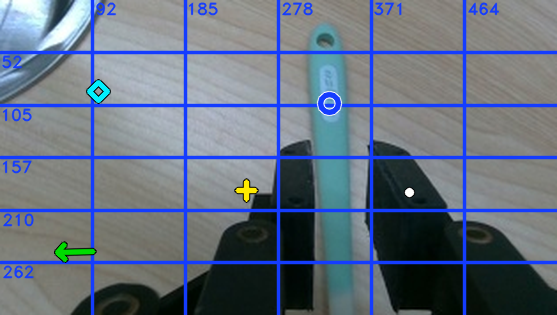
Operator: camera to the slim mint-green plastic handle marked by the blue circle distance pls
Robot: 15.7 cm
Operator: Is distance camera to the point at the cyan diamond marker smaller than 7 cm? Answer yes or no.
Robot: no
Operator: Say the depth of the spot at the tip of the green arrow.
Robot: 15.1 cm
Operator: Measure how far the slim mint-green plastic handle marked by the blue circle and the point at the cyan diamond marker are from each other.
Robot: 9.6 cm
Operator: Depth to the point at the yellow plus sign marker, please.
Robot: 15.5 cm
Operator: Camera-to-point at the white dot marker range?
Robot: 7.8 cm
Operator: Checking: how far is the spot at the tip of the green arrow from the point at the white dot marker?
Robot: 13.5 cm
